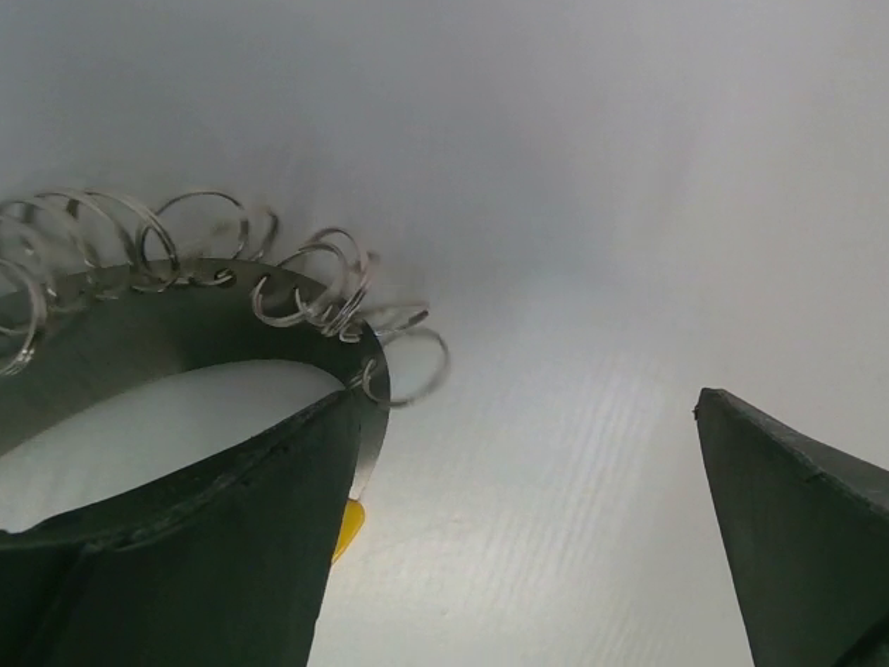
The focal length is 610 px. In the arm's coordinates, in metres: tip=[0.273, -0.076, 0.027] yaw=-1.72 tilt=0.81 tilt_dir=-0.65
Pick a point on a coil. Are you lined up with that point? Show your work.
Coil: at (50, 236)
Where the gripper would land, going straight down: (489, 381)
Gap right in the image: about -0.093 m
Gap up in the image: about 0.043 m
Image right, in the arm's axes = (cos(yaw), sin(yaw)) = (cos(-1.72), sin(-1.72)) = (-0.149, -0.989)
Image up, in the arm's axes = (-sin(yaw), cos(yaw)) = (0.989, -0.149)
Move = gap right * image right + gap up * image up = -0.093 * (-0.149, -0.989) + 0.043 * (0.989, -0.149) = (0.056, 0.086) m
New position = tip + move = (0.273, -0.076) + (0.056, 0.086) = (0.329, 0.010) m
Length of the move = sqrt(0.056^2 + 0.086^2) = 0.103 m
Lined up (within 0.02 m)? 0.103 >= 0.02, so no
